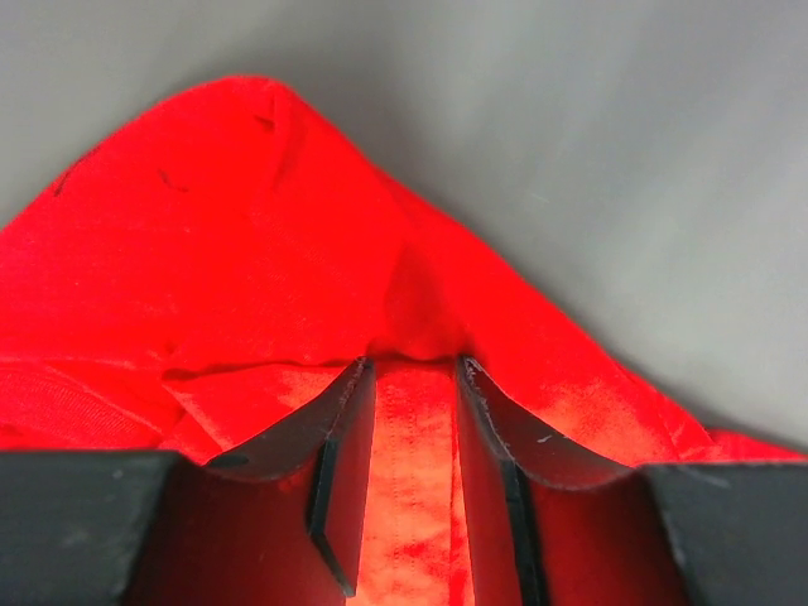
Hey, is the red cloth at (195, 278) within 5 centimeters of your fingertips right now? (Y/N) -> N.
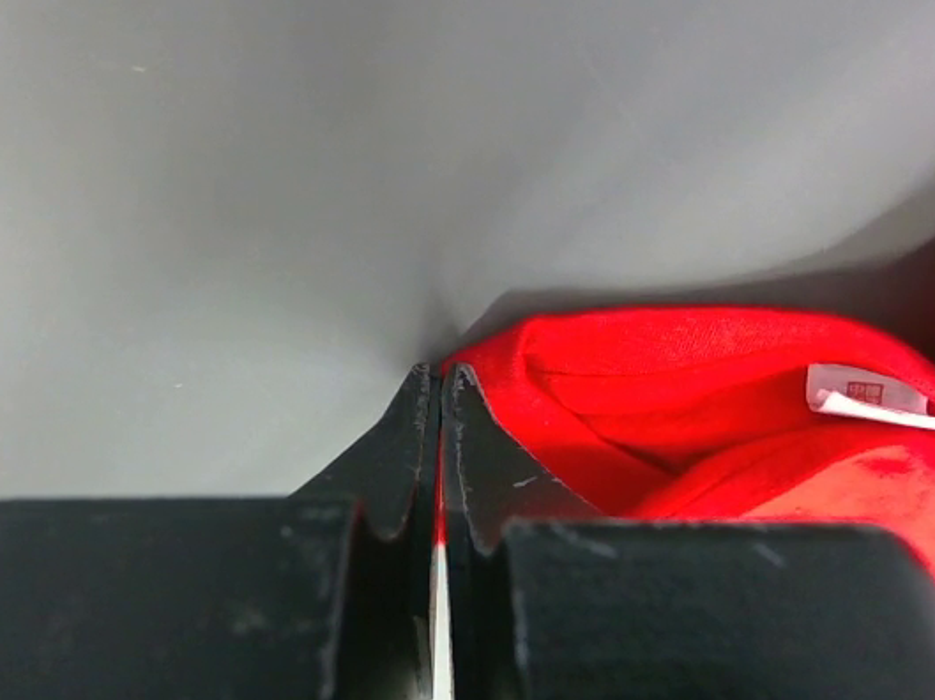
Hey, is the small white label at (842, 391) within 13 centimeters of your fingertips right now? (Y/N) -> Y.
